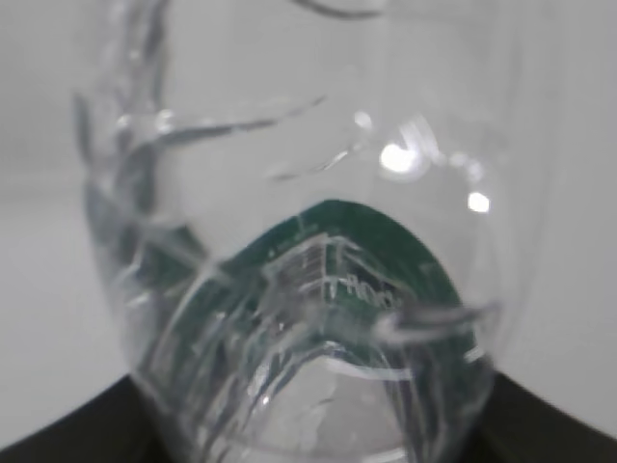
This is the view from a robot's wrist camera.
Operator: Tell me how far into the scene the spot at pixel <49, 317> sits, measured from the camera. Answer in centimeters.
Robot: 31.1 cm
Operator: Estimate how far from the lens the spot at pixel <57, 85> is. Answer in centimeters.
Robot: 25.9 cm
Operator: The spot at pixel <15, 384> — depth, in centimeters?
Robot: 30.7 cm
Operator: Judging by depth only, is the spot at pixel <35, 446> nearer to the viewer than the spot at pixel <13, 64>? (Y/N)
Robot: Y
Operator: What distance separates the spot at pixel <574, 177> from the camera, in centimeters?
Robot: 39.8 cm
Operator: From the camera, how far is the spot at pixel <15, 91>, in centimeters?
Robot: 24.2 cm
